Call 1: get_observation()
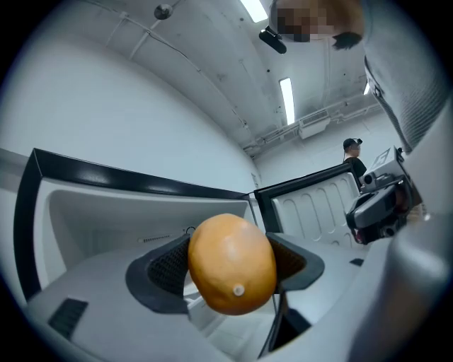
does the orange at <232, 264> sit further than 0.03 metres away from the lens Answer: yep
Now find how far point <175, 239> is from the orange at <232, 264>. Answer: around 0.05 metres
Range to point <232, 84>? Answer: around 1.72 metres
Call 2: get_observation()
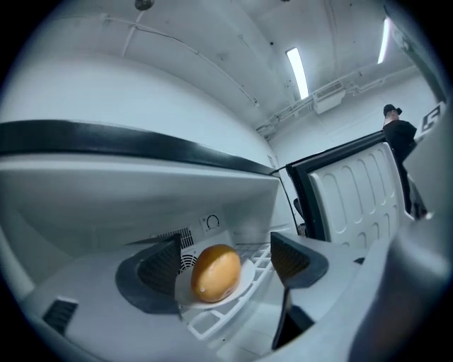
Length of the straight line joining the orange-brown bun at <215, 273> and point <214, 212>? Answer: around 0.24 metres
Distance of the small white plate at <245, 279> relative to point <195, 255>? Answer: around 0.16 metres
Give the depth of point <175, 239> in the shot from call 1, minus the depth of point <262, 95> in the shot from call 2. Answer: -2.04 metres
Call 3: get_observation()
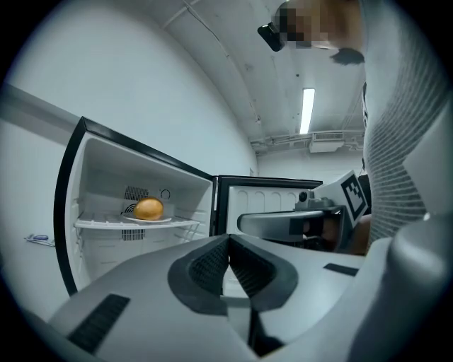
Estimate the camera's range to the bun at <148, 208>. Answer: around 0.24 metres
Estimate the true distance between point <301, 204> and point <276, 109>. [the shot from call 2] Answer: around 3.35 metres
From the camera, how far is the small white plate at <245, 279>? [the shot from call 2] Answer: around 0.13 metres
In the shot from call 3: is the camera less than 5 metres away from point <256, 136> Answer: yep
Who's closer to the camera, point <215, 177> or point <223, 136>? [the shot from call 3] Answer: point <215, 177>
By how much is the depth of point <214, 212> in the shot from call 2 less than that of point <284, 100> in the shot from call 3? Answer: 1.60 metres
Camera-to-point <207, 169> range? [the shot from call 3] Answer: around 1.52 metres
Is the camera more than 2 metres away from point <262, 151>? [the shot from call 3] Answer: yep
